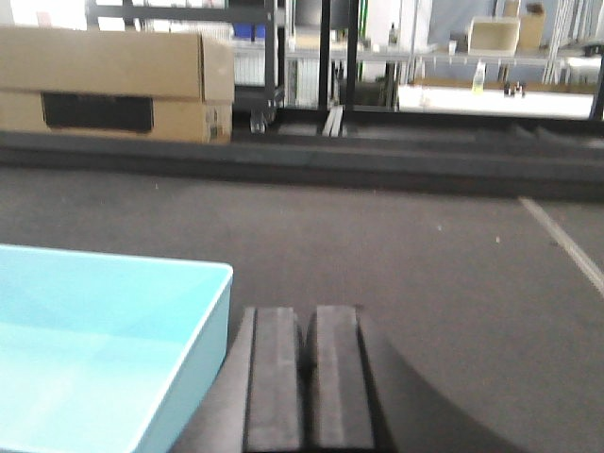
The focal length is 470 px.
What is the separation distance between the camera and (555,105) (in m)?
2.077

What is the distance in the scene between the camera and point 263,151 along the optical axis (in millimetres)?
963

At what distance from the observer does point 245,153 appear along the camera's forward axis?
971 millimetres

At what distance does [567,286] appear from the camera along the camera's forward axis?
63.8 centimetres

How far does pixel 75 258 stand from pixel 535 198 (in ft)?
2.721

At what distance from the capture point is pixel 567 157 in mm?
1155

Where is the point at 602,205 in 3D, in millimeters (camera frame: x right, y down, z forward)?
(579, -13, 906)

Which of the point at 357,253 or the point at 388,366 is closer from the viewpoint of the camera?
the point at 388,366

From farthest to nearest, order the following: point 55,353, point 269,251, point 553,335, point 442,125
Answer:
point 442,125 > point 269,251 > point 553,335 > point 55,353

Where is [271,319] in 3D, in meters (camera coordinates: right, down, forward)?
(-0.007, 0.025, 0.107)

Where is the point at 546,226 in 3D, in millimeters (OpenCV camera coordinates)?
(426, 24, 817)

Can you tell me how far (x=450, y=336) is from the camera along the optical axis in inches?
21.22

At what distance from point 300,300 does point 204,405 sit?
521 millimetres

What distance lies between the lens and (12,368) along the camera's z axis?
1.566 feet

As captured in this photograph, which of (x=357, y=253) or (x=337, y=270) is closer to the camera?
(x=337, y=270)

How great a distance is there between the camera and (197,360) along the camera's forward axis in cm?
39.1

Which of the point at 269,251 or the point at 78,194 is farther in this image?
the point at 78,194

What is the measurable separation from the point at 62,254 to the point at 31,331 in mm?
108

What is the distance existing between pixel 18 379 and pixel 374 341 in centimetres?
48.7

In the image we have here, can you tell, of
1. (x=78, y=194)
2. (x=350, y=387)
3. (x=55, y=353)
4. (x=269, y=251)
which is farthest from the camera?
(x=78, y=194)

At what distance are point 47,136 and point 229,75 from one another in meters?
0.428

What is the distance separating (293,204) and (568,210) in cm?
51.5

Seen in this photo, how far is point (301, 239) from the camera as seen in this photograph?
0.755 meters
